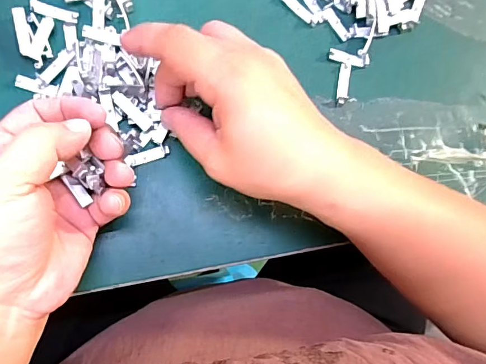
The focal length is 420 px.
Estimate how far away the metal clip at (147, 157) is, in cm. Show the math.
Edge pixels: (126, 163), (168, 149)
Physical size ≈ 2.8 cm
Size in the image = √((168 − 126)² + (163 − 149)²) = 44 px
Distance = focal length × physical size / size in the image = 420 × 2.8 / 44 = 26.7 cm
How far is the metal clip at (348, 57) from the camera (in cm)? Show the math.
Edge pixels: (328, 54), (369, 62)
Physical size ≈ 2.9 cm
Size in the image = √((369 − 328)² + (62 − 54)²) = 42 px
Distance = focal length × physical size / size in the image = 420 × 2.9 / 42 = 29.0 cm
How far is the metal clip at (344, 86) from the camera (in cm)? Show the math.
Edge pixels: (345, 63), (341, 104)
Physical size ≈ 2.9 cm
Size in the image = √((345 − 341)² + (104 − 63)²) = 41 px
Distance = focal length × physical size / size in the image = 420 × 2.9 / 41 = 29.7 cm
